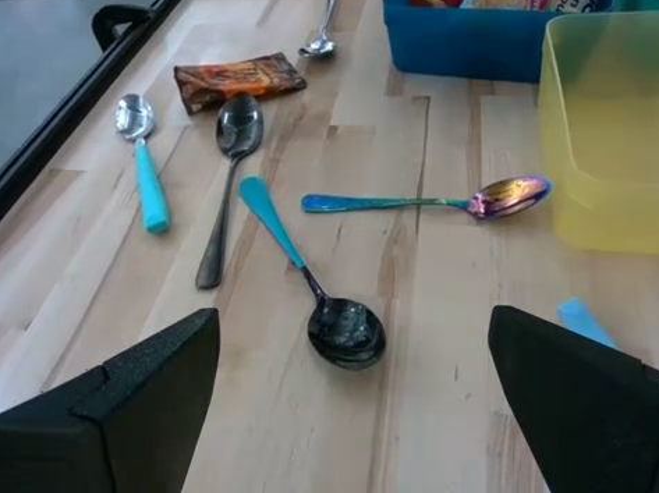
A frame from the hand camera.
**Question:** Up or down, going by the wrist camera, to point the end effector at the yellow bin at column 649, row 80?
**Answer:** up

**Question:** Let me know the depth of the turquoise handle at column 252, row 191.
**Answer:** about 366mm

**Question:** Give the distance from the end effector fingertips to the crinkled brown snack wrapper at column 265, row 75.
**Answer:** about 406mm

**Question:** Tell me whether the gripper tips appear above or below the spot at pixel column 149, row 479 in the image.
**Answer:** above

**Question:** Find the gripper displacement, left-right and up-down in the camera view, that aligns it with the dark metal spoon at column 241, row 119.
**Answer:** 76mm left / 26mm up

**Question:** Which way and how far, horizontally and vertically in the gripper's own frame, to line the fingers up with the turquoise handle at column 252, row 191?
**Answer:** 61mm left / 28mm down

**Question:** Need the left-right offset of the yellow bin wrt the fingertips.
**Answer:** 267mm right

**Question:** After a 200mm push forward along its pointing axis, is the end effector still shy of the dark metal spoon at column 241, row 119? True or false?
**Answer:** true

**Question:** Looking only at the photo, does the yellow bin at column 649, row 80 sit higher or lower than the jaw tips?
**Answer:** higher

